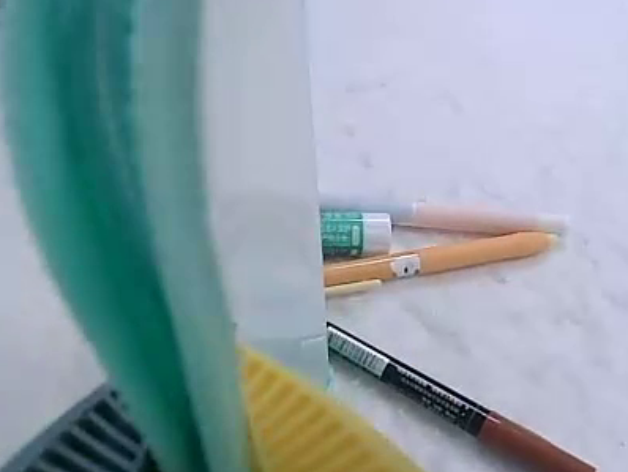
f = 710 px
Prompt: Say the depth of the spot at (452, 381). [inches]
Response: Somewhere near 11.5 inches.

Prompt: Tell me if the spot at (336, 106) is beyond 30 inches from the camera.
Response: no

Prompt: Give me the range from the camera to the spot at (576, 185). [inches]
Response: 14.9 inches or so.

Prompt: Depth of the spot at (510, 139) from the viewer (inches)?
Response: It's about 15.8 inches away.

